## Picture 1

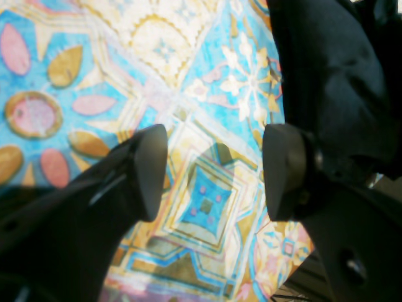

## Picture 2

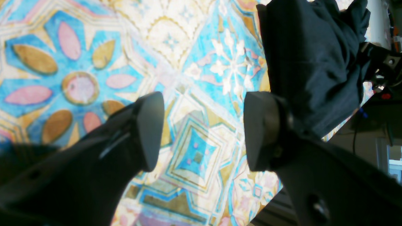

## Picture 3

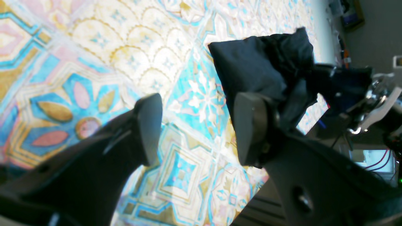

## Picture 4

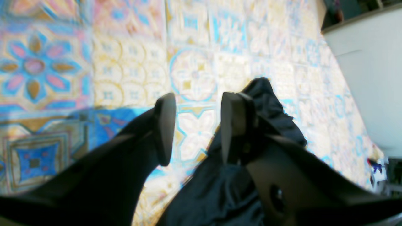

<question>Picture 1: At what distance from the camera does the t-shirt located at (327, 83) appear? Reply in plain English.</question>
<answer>About 17 cm from the camera.</answer>
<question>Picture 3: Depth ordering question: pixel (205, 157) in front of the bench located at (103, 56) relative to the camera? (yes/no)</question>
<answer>No</answer>
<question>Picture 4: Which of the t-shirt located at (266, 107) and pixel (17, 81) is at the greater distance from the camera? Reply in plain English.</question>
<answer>The t-shirt located at (266, 107) is more distant.</answer>
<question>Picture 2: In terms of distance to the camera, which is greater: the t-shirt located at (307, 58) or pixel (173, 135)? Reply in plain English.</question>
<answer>The farther one is the t-shirt located at (307, 58).</answer>
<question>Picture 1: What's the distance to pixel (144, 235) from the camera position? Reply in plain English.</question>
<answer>Estimated at 12 cm.</answer>
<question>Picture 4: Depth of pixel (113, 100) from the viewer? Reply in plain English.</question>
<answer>The camera is 19 cm from pixel (113, 100).</answer>
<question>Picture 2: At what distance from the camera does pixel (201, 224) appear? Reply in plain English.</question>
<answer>Its depth is about 15 cm.</answer>
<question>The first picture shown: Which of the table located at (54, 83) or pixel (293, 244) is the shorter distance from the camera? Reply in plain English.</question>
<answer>The table located at (54, 83) is closer to the camera.</answer>
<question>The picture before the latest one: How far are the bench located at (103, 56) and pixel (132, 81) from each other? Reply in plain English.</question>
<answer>Roughly 3 cm.</answer>
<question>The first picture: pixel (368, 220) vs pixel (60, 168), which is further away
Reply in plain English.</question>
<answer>Farther: pixel (60, 168)</answer>
